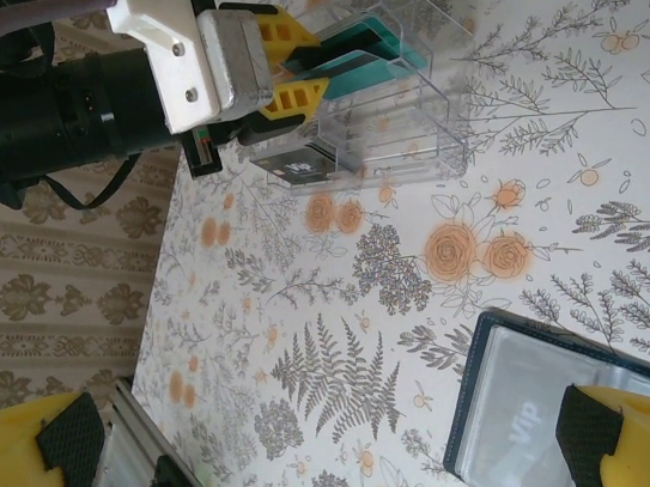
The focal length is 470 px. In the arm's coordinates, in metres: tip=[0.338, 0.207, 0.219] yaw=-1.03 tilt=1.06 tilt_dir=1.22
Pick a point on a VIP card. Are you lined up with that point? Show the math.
VIP card: pixel (526, 419)
Going straight down, the gripper lands at: (642, 387)
Gap right in the picture ≈ -0.060 m
Gap up in the picture ≈ -0.016 m
Picture right, in the arm's axes = (cos(yaw), sin(yaw)) = (cos(-1.03), sin(-1.03)) = (0.515, -0.857)
Picture up, in the arm's axes = (-sin(yaw), cos(yaw)) = (0.857, 0.515)
Move = gap right × picture right + gap up × picture up = -0.060 × (0.515, -0.857) + (-0.016) × (0.857, 0.515) = (-0.045, 0.043) m
Target = tip + move = (0.338, 0.207) + (-0.045, 0.043) = (0.293, 0.250) m
Distance to move = √((-0.045)² + 0.043²) = 0.062 m
Lined up (within 0.02 m)? 0.062 ≥ 0.02, so no
